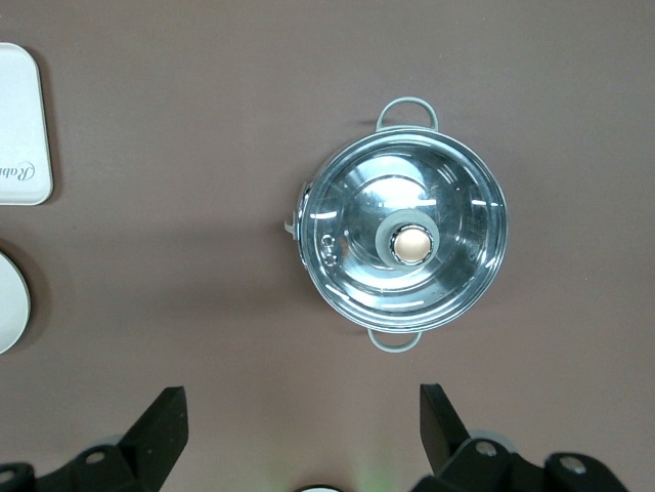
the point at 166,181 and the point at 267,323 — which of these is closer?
the point at 166,181

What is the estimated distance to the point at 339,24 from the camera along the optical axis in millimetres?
533

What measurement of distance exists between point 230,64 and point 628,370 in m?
0.77

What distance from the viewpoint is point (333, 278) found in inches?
19.80

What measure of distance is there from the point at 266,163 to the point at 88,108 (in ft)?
0.87

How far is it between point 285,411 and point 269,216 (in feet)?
1.07

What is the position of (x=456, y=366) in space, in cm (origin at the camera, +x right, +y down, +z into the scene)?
(20.4, 19.1, 63.6)

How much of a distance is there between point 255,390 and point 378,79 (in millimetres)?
513

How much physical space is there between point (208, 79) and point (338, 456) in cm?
63.1

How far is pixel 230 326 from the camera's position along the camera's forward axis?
24.64 inches

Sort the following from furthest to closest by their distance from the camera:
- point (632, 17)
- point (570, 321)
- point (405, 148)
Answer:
point (570, 321), point (632, 17), point (405, 148)

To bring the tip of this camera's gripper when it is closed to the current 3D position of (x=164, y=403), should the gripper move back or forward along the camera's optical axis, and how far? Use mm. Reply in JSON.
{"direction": "back", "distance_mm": 31}

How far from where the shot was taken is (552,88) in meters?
0.55

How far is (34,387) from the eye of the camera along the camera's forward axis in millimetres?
651

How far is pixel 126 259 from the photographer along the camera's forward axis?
60.5 cm

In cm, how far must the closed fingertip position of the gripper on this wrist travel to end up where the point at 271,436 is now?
57.1

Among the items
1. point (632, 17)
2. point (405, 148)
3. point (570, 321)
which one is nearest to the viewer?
point (405, 148)

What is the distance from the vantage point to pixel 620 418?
653 millimetres

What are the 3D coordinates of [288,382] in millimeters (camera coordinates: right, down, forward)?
(-69, 220, 645)

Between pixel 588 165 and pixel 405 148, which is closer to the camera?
pixel 405 148

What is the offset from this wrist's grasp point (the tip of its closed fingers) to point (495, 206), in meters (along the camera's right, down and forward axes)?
(0.207, -0.108, 0.303)

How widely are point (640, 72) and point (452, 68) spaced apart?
10.15 inches

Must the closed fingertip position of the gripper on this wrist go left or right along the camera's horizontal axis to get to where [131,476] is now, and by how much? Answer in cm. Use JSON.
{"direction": "left", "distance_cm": 3.7}

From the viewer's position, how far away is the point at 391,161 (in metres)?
0.53

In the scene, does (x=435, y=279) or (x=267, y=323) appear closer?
(x=435, y=279)

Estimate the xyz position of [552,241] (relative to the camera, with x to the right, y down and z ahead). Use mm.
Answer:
(334, -9, 592)

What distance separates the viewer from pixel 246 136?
565mm
